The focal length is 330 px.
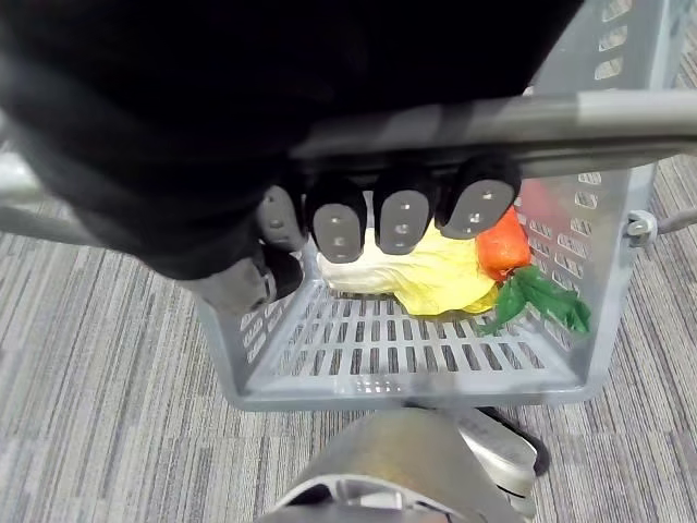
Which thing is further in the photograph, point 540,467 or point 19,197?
point 540,467

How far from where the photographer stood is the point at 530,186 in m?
0.28

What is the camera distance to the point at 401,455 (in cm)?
13.9

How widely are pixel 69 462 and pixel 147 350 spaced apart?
0.26 metres

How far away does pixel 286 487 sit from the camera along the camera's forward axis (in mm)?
558

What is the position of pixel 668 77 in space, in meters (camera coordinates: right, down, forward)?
(0.158, -0.095, 0.153)

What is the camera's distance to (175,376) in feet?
2.21

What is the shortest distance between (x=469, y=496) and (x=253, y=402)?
176 millimetres

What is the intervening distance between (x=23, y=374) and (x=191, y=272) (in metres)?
1.01

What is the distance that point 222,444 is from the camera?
23.88 inches

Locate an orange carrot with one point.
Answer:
(503, 245)

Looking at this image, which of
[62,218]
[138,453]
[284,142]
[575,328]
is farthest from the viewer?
[138,453]

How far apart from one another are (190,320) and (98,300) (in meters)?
0.27

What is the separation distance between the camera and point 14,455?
27.11 inches

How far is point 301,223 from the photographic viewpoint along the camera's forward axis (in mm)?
89

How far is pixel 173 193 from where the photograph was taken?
2.21 inches

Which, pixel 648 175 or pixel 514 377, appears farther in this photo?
pixel 514 377

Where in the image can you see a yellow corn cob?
(436, 278)

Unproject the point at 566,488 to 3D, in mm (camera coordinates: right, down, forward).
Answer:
(325, 307, 466)
